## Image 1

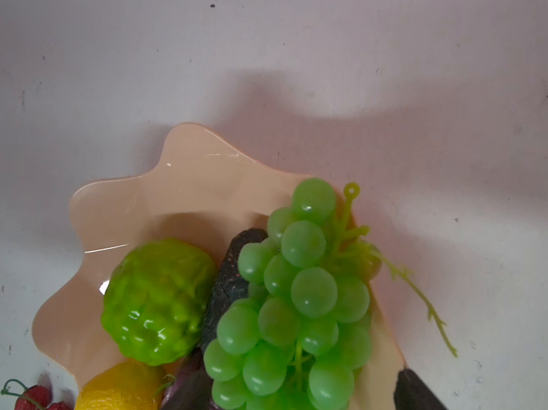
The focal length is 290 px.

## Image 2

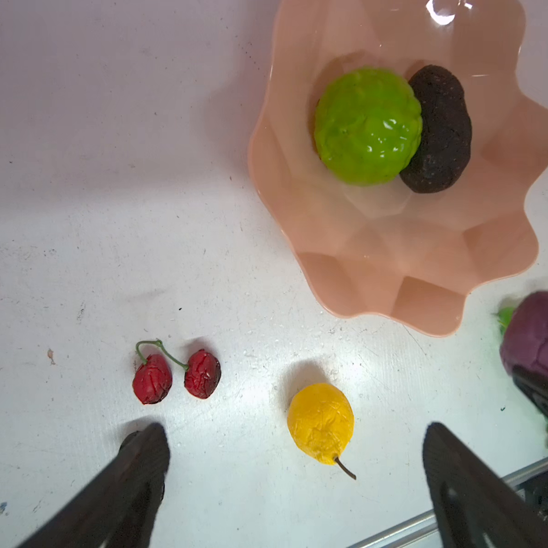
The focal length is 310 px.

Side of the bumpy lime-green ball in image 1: left.
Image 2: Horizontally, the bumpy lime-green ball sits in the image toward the right.
